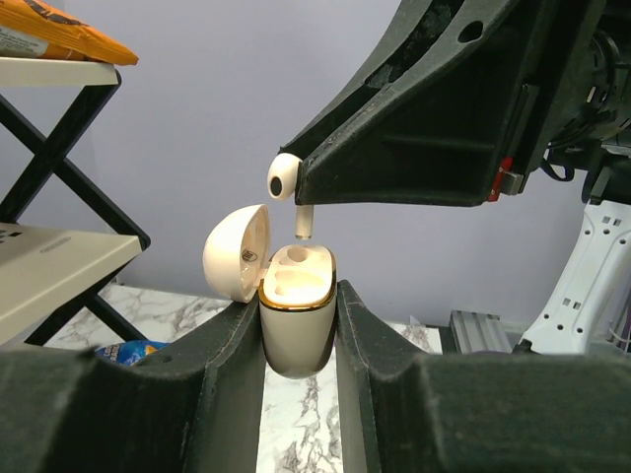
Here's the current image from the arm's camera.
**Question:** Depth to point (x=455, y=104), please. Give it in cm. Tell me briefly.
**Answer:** It's roughly 14.7 centimeters from the lens.

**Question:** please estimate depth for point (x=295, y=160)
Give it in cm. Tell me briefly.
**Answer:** It's 13.7 centimeters away.

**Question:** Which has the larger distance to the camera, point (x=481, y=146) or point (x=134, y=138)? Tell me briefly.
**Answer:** Farther: point (x=134, y=138)

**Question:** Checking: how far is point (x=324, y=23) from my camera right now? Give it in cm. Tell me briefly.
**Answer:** I'd estimate 61.6 centimeters.

